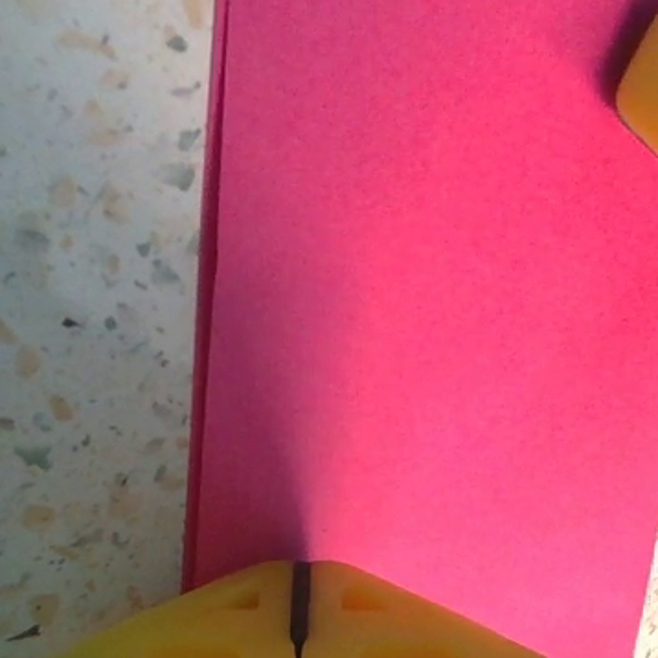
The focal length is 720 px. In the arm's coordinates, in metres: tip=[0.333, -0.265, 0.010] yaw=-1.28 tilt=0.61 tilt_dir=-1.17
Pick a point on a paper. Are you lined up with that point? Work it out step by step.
Paper: pixel (440, 267)
Going straight down, the gripper lands at: (293, 592)
Error right in the image ~ 0.021 m
Error up in the image ~ 0.042 m
Image right, in the arm's axes = (cos(yaw), sin(yaw)) = (cos(-1.28), sin(-1.28)) = (0.287, -0.958)
Image up, in the arm's axes = (-sin(yaw), cos(yaw)) = (0.958, 0.287)
Move = error right * image right + error up * image up = 0.021 * (0.287, -0.958) + 0.042 * (0.958, 0.287) = (0.046, -0.008) m
New position = tip + move = (0.333, -0.265) + (0.046, -0.008) = (0.379, -0.273) m
Length of the move = sqrt(0.046**2 + (-0.008)**2) = 0.047 m
Lined up (within 0.02 m)? 0.047 >= 0.02, so no
